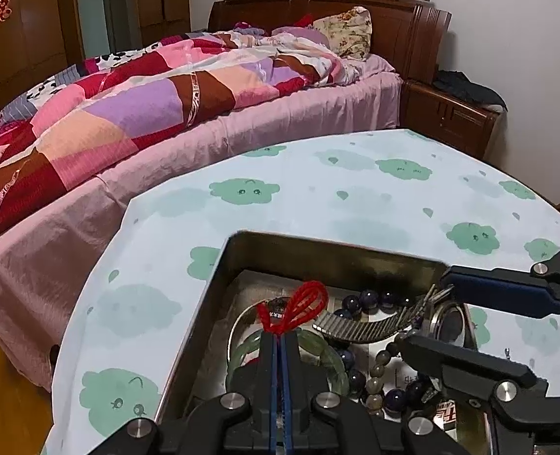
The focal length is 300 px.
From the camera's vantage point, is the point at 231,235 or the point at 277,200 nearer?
the point at 231,235

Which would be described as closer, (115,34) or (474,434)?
(474,434)

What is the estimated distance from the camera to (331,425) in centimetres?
6.6

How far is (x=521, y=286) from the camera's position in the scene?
0.295 feet

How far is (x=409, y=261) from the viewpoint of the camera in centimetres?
17.4

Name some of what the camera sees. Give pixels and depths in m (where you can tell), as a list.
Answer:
- red cord (300, 304)
- tin (218, 278): 0.166 m

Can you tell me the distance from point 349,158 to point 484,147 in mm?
1300

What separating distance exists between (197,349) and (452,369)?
0.120 meters

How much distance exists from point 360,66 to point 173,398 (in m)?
1.582

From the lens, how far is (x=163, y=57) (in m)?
0.939

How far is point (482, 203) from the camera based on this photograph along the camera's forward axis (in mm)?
291

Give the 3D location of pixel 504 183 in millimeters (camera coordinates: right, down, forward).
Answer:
(308, -72, 329)

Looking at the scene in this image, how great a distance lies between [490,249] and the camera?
0.240 m

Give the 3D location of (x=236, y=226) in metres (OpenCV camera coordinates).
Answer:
(-0.036, -0.001, 0.249)

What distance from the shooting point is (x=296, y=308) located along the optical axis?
12.9 cm

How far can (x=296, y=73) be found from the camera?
1.082 m

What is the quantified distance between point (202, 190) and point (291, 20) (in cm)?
200.0

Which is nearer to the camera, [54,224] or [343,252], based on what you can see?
[343,252]
